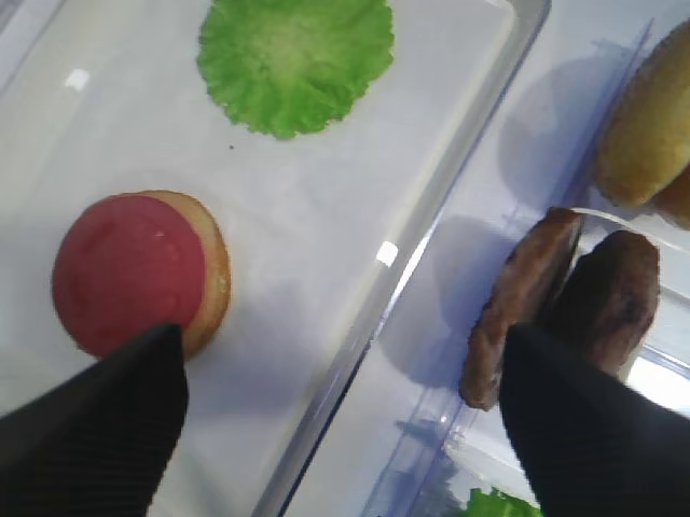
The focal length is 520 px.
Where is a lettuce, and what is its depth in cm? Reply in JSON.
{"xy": [286, 65], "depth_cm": 31.3}
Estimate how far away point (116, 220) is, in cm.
28.0
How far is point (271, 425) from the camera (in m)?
0.28
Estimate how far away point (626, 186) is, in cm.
22.4
